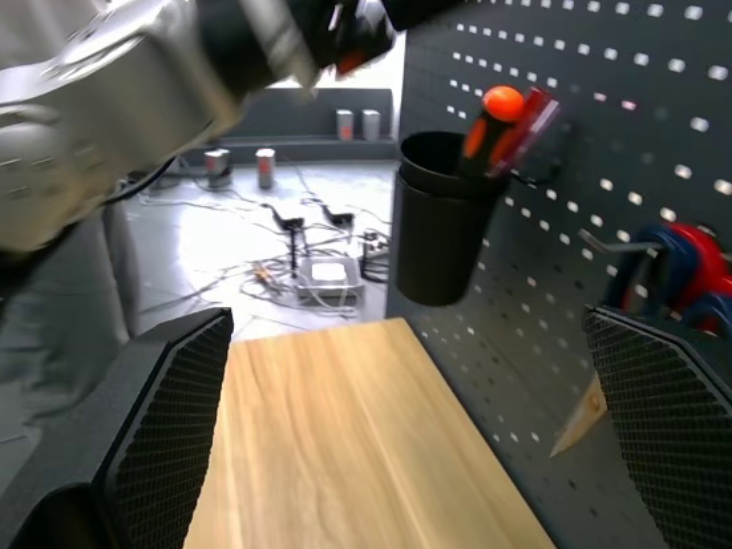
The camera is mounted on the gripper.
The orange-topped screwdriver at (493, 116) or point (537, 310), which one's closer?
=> The orange-topped screwdriver at (493, 116), I think.
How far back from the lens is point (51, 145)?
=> Looks like 18.5 centimetres.
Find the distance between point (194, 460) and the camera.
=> Point (194, 460) sits about 8.1 centimetres away.
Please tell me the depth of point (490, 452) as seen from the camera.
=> Point (490, 452) sits about 48.4 centimetres away.
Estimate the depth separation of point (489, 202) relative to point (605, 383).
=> Point (489, 202) sits 24.3 centimetres further back.
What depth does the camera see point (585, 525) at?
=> The camera is 37.5 centimetres from point (585, 525).
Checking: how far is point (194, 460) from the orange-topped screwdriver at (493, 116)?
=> I'd say 29.0 centimetres.
